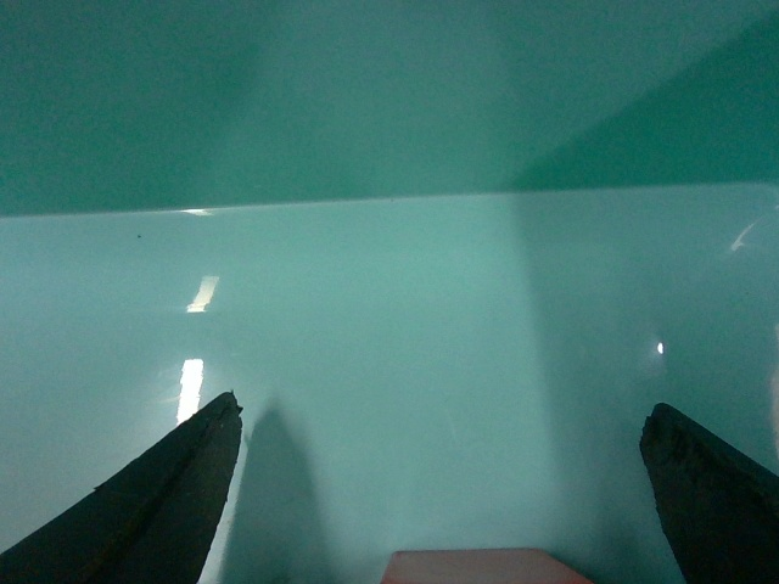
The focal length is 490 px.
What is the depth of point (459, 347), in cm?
11.2
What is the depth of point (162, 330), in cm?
11.6
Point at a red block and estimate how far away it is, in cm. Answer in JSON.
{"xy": [475, 565], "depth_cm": 9.2}
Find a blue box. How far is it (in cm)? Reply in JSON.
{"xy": [390, 110], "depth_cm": 9.8}
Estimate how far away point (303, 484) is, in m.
0.10
